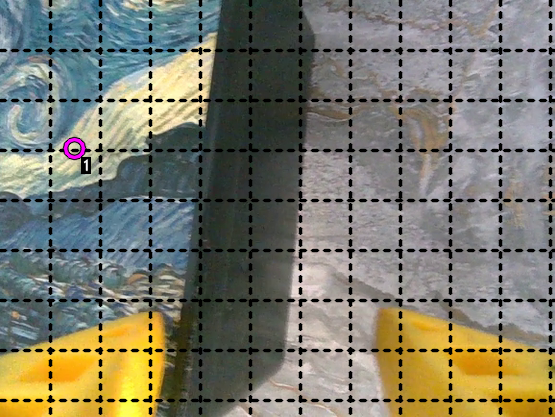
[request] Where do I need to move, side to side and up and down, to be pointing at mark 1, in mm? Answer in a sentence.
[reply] The sideways and vertical offset from the gripper's axis to mark 1 is 61 mm to the left and 33 mm up.
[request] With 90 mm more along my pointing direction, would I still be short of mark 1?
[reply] no
